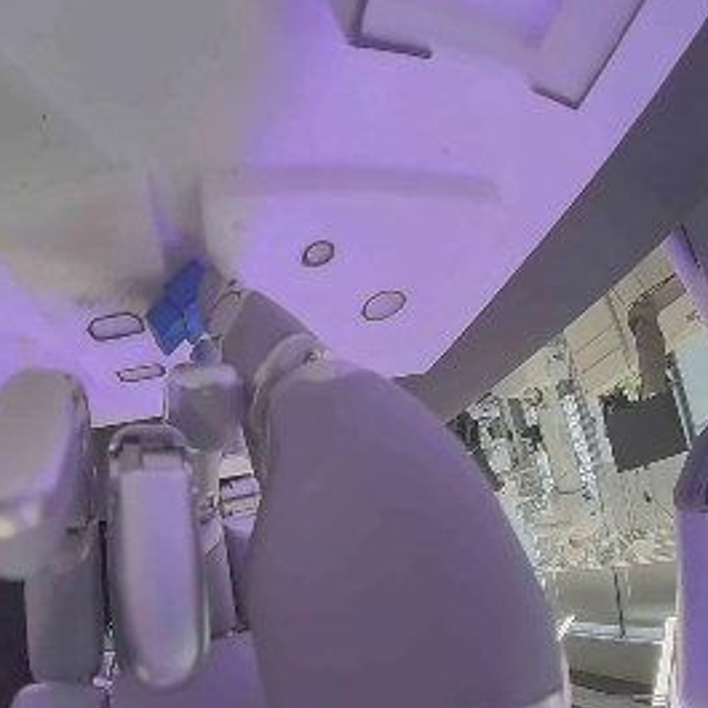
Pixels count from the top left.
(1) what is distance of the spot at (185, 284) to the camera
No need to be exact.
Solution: 12 cm.
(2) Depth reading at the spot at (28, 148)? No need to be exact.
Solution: 6 cm.
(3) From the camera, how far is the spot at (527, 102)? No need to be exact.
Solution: 11 cm.
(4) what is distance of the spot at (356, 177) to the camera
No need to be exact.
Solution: 11 cm.
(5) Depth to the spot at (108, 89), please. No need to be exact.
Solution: 7 cm.
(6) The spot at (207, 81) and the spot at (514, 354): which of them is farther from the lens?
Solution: The spot at (514, 354).
